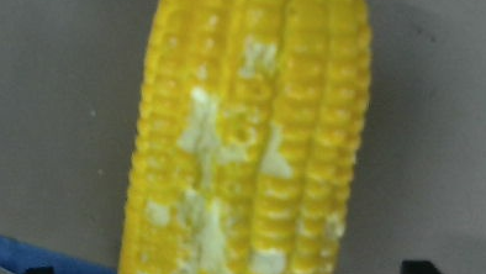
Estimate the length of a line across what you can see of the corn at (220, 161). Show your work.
Actual size ≈ 4.8 cm
Edges: (134, 150), (351, 179)
Size in the image = √((351 - 134)² + (179 - 150)²) = 219 px
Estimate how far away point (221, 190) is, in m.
0.115
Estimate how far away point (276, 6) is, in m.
0.111
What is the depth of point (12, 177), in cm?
16.2
